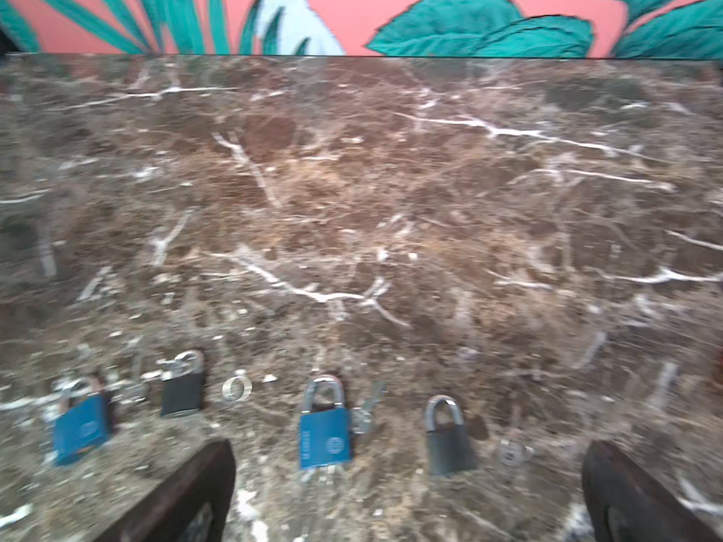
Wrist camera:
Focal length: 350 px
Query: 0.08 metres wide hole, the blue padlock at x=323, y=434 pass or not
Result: yes
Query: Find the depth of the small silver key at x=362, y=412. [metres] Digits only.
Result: 0.280
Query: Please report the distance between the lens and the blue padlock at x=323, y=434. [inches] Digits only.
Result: 10.3
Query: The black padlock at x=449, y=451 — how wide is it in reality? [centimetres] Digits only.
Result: 2.9
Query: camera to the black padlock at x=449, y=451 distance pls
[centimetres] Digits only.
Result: 25.1
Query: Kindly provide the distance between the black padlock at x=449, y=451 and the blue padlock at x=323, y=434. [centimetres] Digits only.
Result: 9.2
